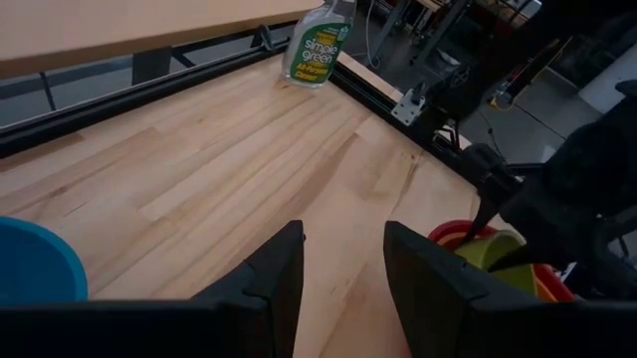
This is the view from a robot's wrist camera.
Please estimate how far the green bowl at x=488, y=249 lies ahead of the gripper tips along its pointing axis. Estimated 0.217 m.
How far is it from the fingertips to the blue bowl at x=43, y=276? My estimate: 0.275 m.
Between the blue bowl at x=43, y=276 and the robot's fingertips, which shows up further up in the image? The robot's fingertips are further up in the image.
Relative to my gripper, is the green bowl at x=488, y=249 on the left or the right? Should be right.
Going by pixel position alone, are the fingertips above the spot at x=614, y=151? No.
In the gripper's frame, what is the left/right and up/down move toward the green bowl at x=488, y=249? It's 0.177 m to the right and 0.137 m down in the gripper's frame.
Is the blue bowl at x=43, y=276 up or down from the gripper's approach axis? For pointing at the blue bowl at x=43, y=276, the required vertical shift in the gripper frame is down.
